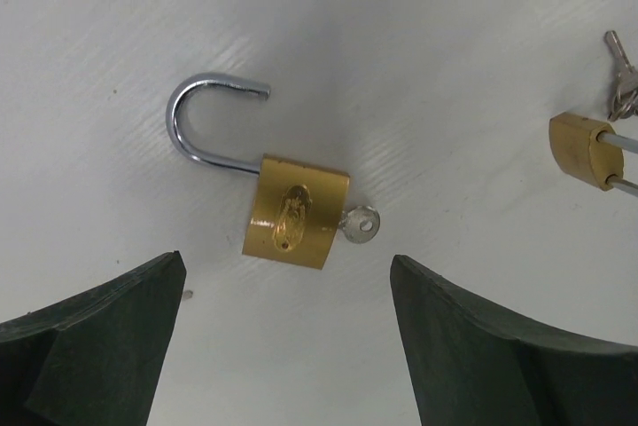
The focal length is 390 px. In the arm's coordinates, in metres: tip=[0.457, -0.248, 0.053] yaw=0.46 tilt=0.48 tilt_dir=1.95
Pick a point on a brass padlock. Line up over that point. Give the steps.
Brass padlock: at (299, 216)
Spot straight below the gripper: (288, 232)
Gap right in the picture: about 0.005 m
Gap up in the picture: about 0.008 m
Picture right, in the arm's axes = (cos(yaw), sin(yaw)) = (cos(0.46), sin(0.46)) = (0.896, 0.444)
Picture up, in the arm's axes = (-sin(yaw), cos(yaw)) = (-0.444, 0.896)
Move = gap right * picture right + gap up * picture up = 0.005 * (0.896, 0.444) + 0.008 * (-0.444, 0.896) = (0.001, 0.009) m
New position = tip + move = (0.457, -0.248) + (0.001, 0.009) = (0.458, -0.239) m
Length of the move = sqrt(0.001^2 + 0.009^2) = 0.009 m
Lined up already (within 0.02 m)? 0.009 < 0.02, so yes
